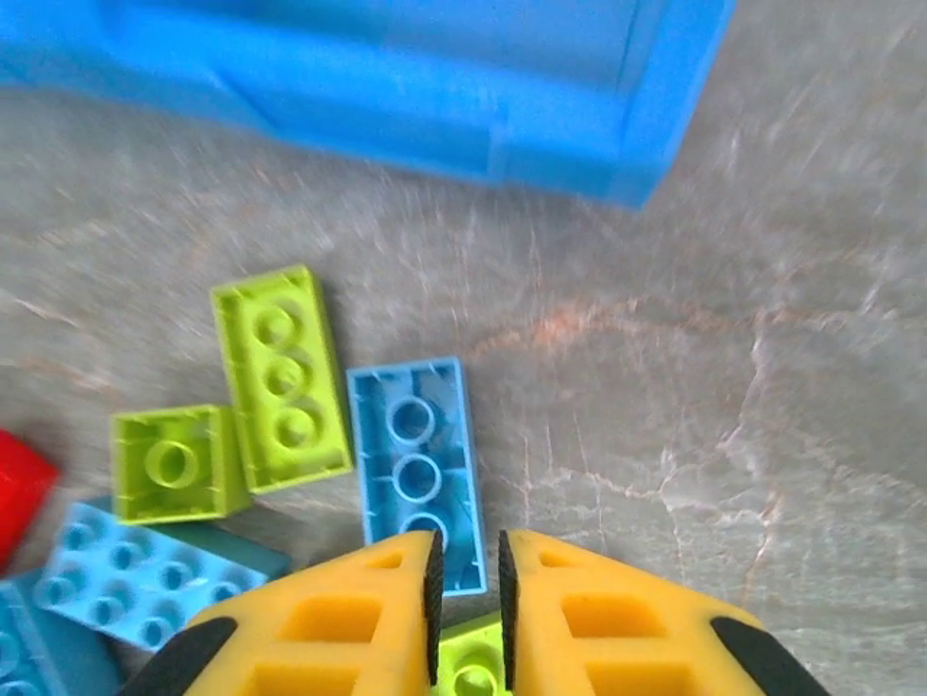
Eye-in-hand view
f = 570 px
At which pixel can you see a yellow-green lego, and how far away, in centimeters? Format: JSON
Answer: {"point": [471, 674], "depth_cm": 16.3}
Point to a light blue lego, then give the depth in centimeters. Format: JSON
Answer: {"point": [417, 450], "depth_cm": 16.4}
